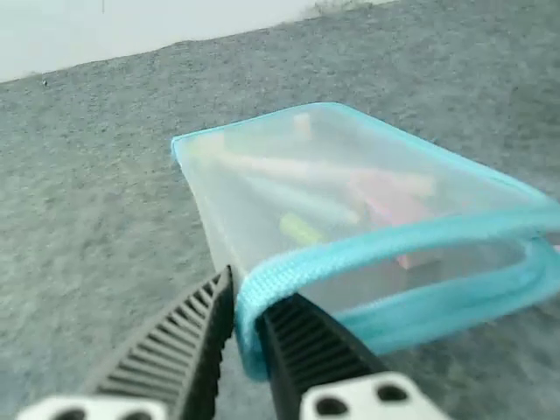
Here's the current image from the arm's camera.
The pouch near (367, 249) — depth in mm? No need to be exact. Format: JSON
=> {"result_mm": 107}
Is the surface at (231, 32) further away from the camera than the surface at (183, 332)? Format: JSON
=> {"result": true}
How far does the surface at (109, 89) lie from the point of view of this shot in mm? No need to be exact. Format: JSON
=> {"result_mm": 391}
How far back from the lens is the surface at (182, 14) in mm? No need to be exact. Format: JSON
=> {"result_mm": 405}
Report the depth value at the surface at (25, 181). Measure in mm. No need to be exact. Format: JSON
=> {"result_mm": 321}
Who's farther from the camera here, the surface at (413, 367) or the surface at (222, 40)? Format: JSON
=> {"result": "surface at (222, 40)"}
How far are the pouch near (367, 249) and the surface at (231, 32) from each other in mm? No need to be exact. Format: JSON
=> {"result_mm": 377}
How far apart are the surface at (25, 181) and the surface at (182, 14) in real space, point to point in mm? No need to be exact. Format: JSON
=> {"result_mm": 223}
